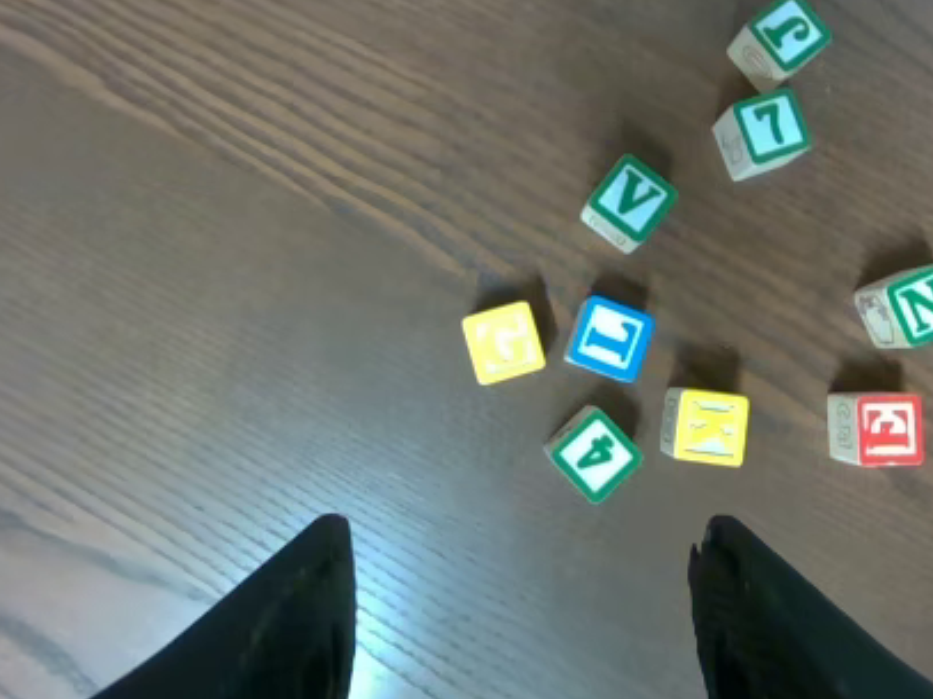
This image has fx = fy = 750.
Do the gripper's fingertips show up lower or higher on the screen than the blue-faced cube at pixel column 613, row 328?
Lower
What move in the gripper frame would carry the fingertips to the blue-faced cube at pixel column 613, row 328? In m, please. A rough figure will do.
0.04 m right, 0.08 m down, 0.21 m forward
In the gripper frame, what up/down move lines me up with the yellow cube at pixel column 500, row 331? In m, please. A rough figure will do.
0.08 m down
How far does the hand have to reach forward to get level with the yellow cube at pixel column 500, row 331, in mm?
212 mm
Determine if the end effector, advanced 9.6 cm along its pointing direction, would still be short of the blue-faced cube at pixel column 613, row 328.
Yes
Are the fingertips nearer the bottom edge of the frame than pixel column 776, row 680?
No
